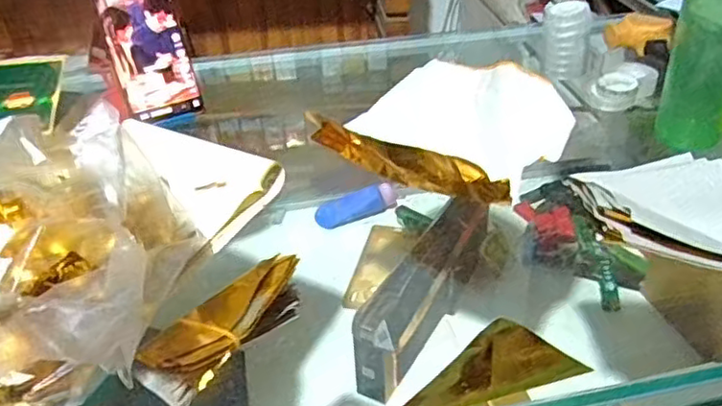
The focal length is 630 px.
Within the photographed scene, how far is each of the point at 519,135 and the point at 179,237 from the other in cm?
29.9

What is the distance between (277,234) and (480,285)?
29.9 cm

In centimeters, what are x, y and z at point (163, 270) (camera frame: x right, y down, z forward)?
(-12.7, 4.3, 41.2)

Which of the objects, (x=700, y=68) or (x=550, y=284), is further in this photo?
(x=550, y=284)

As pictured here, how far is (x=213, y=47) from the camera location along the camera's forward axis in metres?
1.76

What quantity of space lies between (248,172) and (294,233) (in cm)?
35.8

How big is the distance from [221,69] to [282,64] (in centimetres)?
15.0

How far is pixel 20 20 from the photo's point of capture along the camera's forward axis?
1664mm

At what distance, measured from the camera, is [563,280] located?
0.77 metres

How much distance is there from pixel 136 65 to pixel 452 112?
310mm

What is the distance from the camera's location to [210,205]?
0.52m

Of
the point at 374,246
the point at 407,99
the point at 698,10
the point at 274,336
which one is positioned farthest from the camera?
the point at 374,246

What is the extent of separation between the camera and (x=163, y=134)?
591 millimetres

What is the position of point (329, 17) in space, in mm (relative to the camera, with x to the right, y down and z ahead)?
(-86, -506, 1746)

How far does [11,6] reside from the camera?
164.2 centimetres

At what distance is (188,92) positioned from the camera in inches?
25.46

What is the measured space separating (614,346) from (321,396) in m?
0.34

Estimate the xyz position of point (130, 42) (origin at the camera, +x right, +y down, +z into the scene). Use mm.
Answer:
(-222, -154, 620)

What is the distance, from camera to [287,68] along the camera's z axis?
5.166 ft

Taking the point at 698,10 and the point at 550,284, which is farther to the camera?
the point at 550,284

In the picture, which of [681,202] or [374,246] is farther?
[374,246]

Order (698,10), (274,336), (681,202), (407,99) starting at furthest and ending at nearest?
(274,336)
(407,99)
(698,10)
(681,202)

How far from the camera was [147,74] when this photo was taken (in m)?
0.63
